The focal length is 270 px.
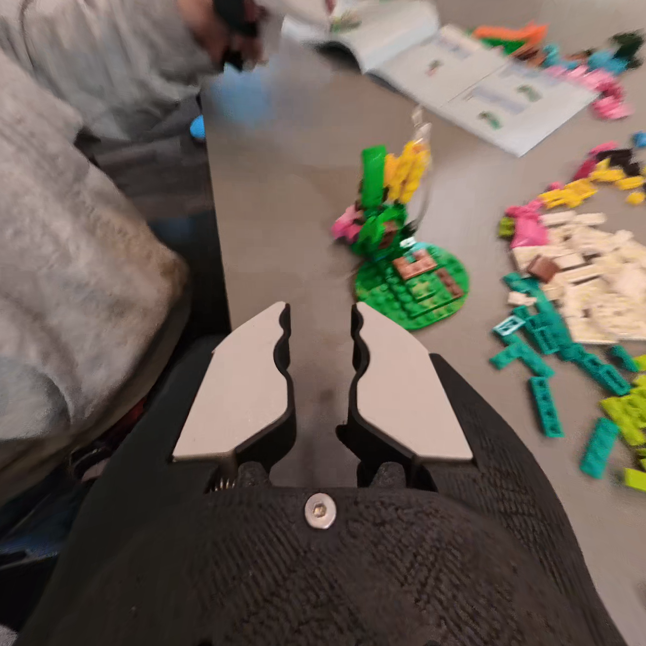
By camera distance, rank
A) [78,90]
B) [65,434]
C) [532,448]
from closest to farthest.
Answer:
1. [532,448]
2. [65,434]
3. [78,90]

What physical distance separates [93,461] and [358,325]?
279mm

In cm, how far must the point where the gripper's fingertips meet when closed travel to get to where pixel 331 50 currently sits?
37.1

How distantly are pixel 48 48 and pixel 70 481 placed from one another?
40.2cm

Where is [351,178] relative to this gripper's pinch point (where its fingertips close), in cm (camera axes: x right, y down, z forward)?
(2.6, -12.0, 9.5)

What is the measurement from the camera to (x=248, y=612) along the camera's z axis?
3.9 cm

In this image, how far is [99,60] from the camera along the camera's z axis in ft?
0.857

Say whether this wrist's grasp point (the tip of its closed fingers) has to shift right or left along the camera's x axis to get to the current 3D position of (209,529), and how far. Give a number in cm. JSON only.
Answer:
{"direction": "left", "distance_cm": 1.9}

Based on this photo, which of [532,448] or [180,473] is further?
[532,448]

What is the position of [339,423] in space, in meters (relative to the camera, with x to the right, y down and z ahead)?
(0.010, 0.059, 0.159)

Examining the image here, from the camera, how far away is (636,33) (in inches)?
10.24

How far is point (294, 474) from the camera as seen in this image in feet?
0.491

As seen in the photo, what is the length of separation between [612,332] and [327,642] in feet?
0.707

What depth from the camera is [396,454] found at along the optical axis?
0.213ft

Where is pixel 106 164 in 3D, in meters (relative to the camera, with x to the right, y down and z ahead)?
(-1.119, -0.817, 1.399)

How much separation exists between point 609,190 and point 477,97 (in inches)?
6.00

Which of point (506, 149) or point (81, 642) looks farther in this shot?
point (506, 149)

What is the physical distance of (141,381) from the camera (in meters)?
0.248

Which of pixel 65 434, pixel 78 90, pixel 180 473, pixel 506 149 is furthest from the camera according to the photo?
pixel 78 90

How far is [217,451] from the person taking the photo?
6.4 cm

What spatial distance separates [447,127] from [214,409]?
316mm

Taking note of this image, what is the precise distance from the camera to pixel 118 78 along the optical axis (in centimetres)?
27.1

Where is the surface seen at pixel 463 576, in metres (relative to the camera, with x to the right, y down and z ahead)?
(0.022, 0.039, 0.042)

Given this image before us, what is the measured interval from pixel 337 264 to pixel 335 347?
6.5cm

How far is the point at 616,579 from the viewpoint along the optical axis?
12.4cm

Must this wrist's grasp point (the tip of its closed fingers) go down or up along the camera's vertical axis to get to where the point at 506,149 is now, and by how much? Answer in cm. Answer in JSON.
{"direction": "up", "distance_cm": 14.6}

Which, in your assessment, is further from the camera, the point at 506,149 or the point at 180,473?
the point at 506,149
